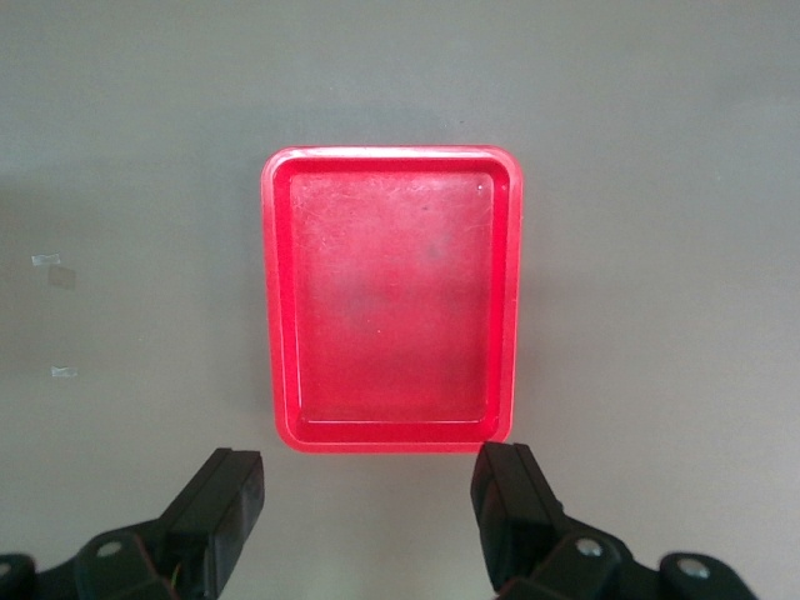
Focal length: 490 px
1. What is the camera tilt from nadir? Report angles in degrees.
12
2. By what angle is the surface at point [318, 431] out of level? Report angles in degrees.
64
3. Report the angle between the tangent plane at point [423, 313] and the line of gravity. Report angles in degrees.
90
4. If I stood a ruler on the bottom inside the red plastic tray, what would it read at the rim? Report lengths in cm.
2.7
